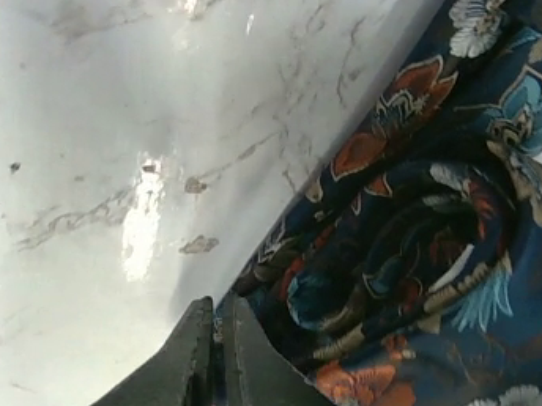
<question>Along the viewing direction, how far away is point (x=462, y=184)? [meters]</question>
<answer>0.142m</answer>
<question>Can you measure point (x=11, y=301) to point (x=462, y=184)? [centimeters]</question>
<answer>12.5cm</answer>
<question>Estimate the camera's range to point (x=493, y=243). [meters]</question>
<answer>0.136m</answer>
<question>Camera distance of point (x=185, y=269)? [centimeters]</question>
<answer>18.4cm</answer>
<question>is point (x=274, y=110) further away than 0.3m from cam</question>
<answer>nope</answer>
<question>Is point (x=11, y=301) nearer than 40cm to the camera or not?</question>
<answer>yep</answer>
